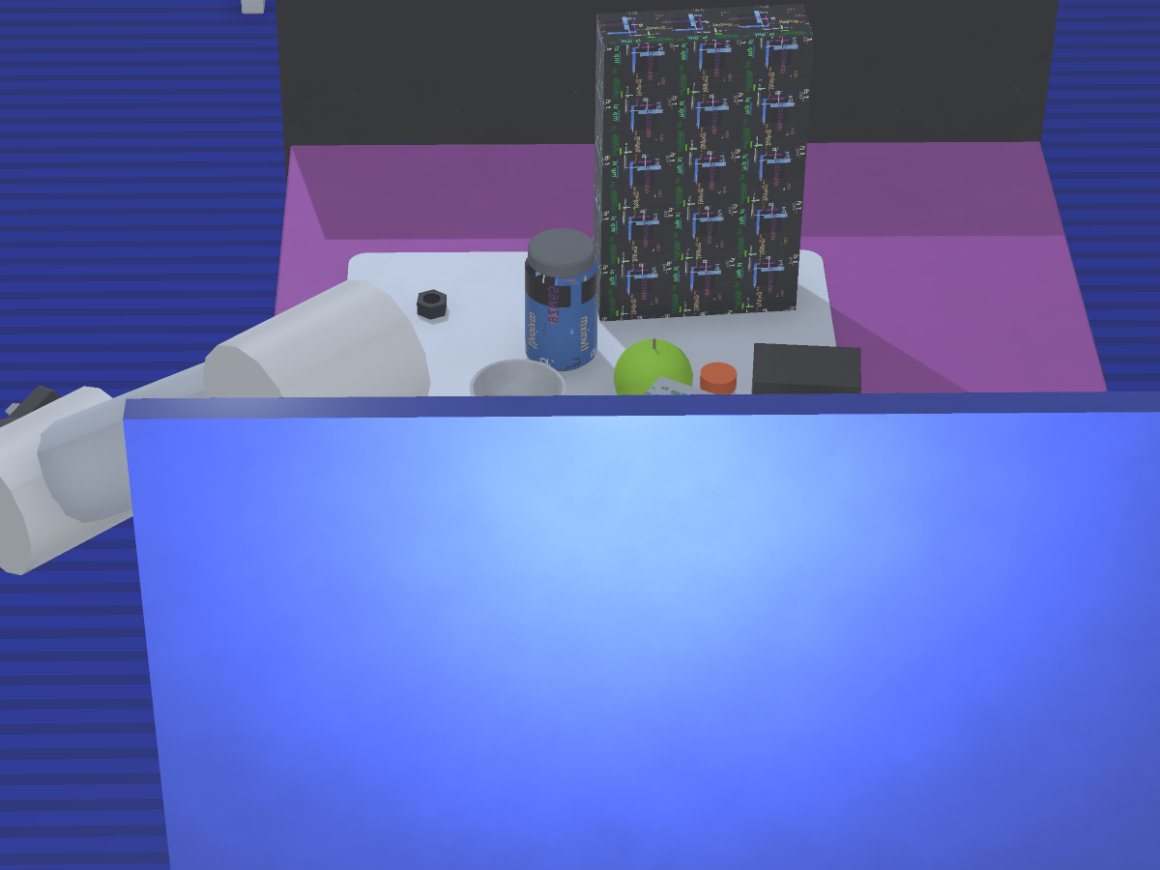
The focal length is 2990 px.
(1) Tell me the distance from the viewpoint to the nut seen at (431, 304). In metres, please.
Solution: Approximately 2.73 m.
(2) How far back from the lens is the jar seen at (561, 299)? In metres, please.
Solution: Approximately 2.62 m.
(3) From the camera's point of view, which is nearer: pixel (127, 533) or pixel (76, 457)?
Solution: Pixel (76, 457).
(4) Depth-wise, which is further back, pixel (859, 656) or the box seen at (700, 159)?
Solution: The box seen at (700, 159).
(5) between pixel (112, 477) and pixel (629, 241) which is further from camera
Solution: Pixel (629, 241).
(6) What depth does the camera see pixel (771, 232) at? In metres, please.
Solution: Approximately 2.69 m.
